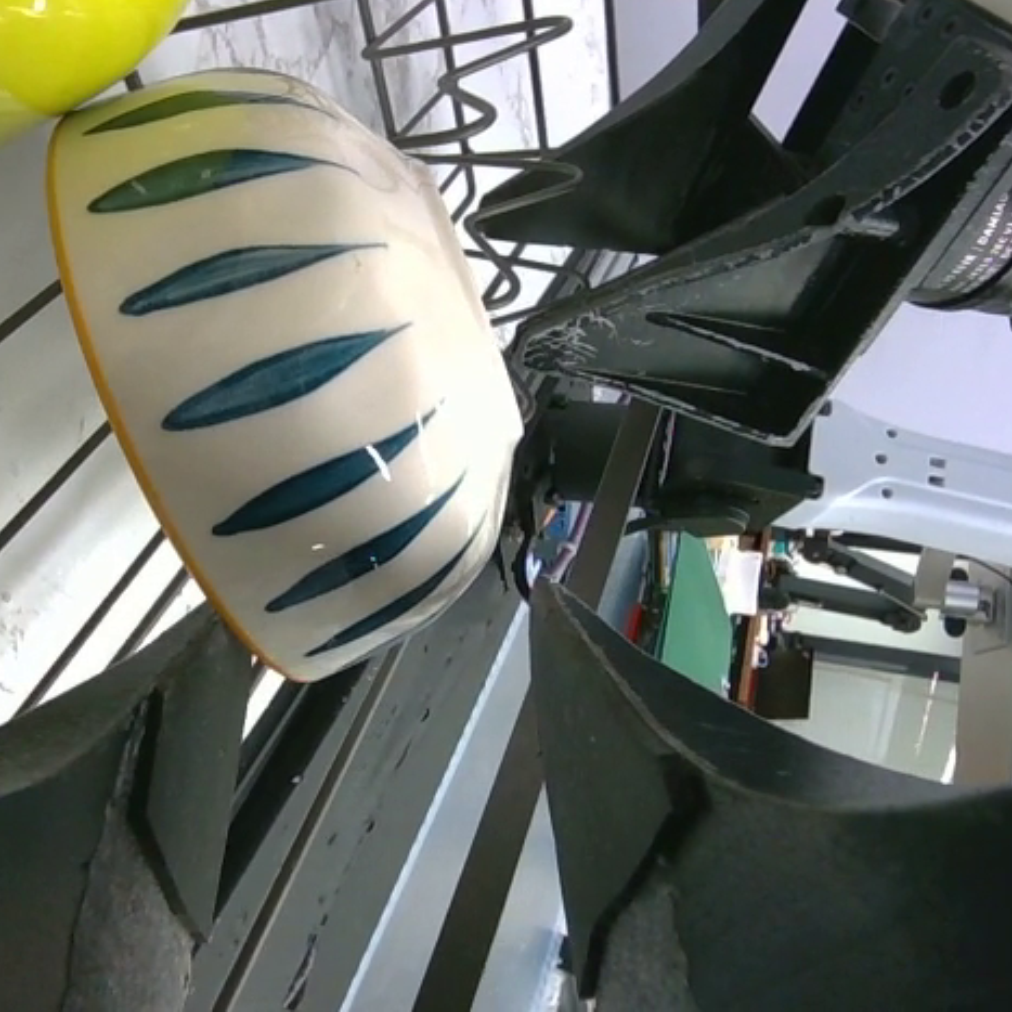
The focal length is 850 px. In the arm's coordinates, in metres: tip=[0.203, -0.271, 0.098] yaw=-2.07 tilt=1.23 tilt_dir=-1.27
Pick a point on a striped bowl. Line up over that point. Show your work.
Striped bowl: at (295, 367)
Going straight down, the gripper lands at: (23, 554)
Offset right in the picture ≈ -0.040 m (as if seen from straight overhead; perspective puts the point's pixel right of the landing spot)
Offset up in the picture ≈ 0.041 m
Picture right, in the arm's axes = (cos(yaw), sin(yaw)) = (cos(-2.07), sin(-2.07)) = (-0.479, -0.878)
Picture up, in the arm's axes = (-sin(yaw), cos(yaw)) = (0.878, -0.479)
Move = offset right × picture right + offset up × picture up = -0.040 × (-0.479, -0.878) + 0.041 × (0.878, -0.479) = (0.055, 0.015) m
Goal = tip + move = (0.203, -0.271) + (0.055, 0.015) = (0.258, -0.256) m
Distance to move = √(0.055² + 0.015²) = 0.057 m
Already lined up (within 0.02 m)? 0.057 ≥ 0.02, so no
